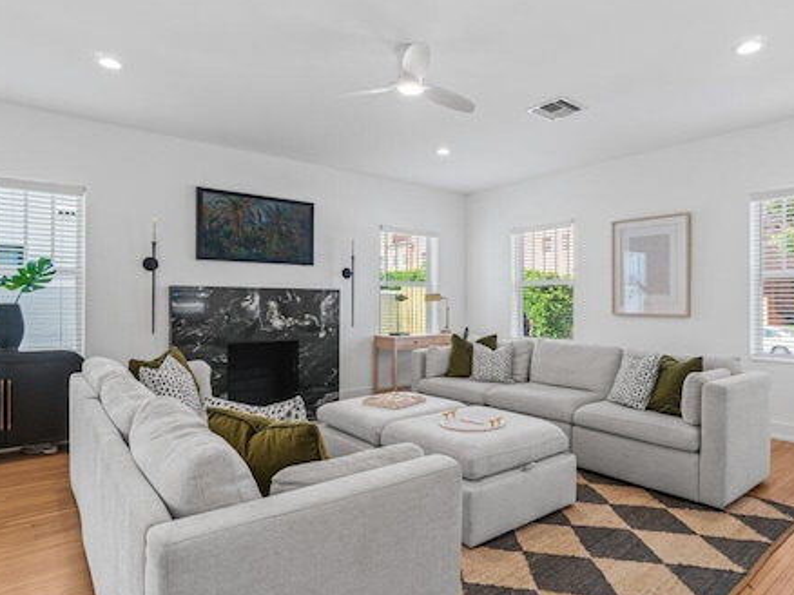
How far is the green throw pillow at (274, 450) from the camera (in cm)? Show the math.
Edges: (210, 429), (320, 430)
True size ≈ 32.8 cm
Size in the image = √((320 − 210)² + (430 − 429)²) = 110 px
Focal length ≈ 520 px
Depth = focal length × true size ÷ size in the image = 520 × 32.8 ÷ 110 = 155.1 cm
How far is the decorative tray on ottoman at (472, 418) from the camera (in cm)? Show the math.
Edges: (440, 419), (504, 419)
True size ≈ 37.8 cm
Size in the image = 504 − 440 = 64 px
Depth = focal length × true size ÷ size in the image = 520 × 37.8 ÷ 64 = 307.1 cm
